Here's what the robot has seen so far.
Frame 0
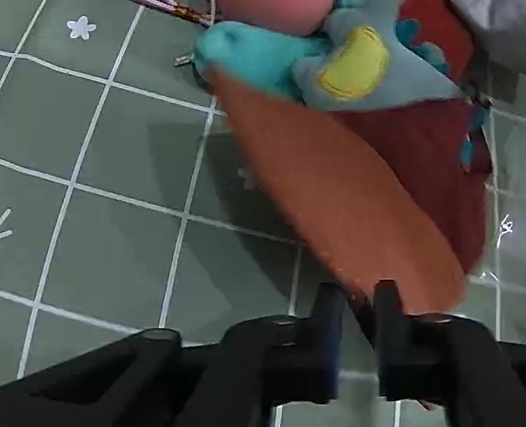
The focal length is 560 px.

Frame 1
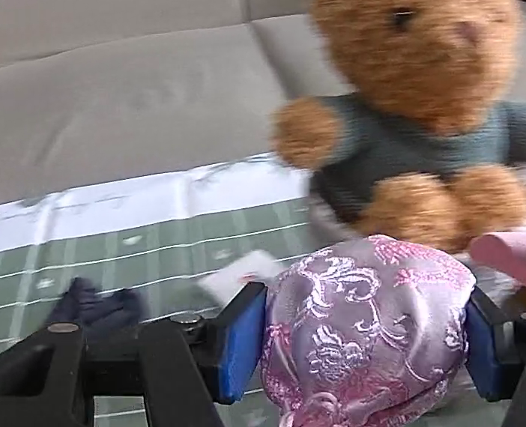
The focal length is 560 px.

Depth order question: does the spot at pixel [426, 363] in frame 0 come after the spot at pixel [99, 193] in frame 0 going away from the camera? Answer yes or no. No.
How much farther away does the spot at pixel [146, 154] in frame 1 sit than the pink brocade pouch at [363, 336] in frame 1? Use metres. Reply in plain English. From the viewpoint, the spot at pixel [146, 154] in frame 1 is farther than the pink brocade pouch at [363, 336] in frame 1 by approximately 0.609 m.
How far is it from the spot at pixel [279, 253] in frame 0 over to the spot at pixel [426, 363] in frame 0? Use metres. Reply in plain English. The direct distance between the spot at pixel [279, 253] in frame 0 and the spot at pixel [426, 363] in frame 0 works out to 0.126 m.
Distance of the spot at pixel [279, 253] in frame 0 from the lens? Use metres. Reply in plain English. The range from the camera to the spot at pixel [279, 253] in frame 0 is 0.218 m.
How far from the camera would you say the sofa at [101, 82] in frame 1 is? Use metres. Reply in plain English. The sofa at [101, 82] in frame 1 lies at roughly 0.937 m from the camera.
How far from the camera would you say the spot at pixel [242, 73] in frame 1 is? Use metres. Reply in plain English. The spot at pixel [242, 73] in frame 1 lies at roughly 0.905 m from the camera.
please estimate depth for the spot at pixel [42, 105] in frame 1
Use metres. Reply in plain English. The distance from the camera to the spot at pixel [42, 105] in frame 1 is 0.904 m.
